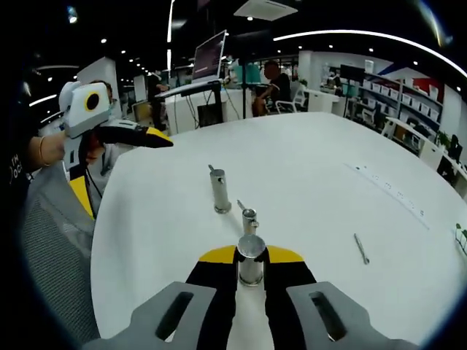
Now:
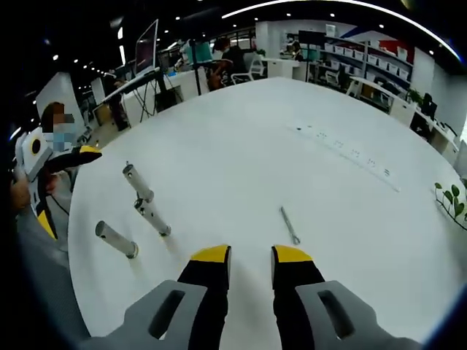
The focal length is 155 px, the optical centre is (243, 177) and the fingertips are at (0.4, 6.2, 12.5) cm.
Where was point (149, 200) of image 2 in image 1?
[225, 211]
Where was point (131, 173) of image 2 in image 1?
[222, 179]
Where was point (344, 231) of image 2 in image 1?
[395, 257]
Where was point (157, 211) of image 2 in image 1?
[237, 224]
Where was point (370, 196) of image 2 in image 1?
[410, 231]
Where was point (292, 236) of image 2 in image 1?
[364, 258]
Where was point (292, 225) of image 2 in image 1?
[364, 249]
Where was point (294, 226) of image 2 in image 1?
[364, 250]
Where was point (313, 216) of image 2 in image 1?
[376, 244]
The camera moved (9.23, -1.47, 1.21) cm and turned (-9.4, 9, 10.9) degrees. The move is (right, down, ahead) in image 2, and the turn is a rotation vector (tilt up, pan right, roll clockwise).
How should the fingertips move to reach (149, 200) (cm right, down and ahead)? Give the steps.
Match in image 1: (225, 211)
Lens distortion: too large to triangulate
Depth ≈ 20.6 cm
Right of the camera ≈ -14.6 cm
Down from the camera ≈ 3.6 cm
From the fingertips = (right, down, depth) − fingertips = (-14.6, 3.6, 20.6) − (0.4, 6.2, 12.5) = (-15.0, -2.6, 8.1) cm
Between the fingers? no
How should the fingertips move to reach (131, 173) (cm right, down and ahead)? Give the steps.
Match in image 1: (222, 179)
Lens distortion: too large to triangulate
Depth ≈ 16.7 cm
Right of the camera ≈ -14.9 cm
Down from the camera ≈ -0.5 cm
From the fingertips = (right, down, depth) − fingertips = (-14.9, -0.5, 16.7) − (0.4, 6.2, 12.5) = (-15.3, -6.7, 4.2) cm
Between the fingers? no
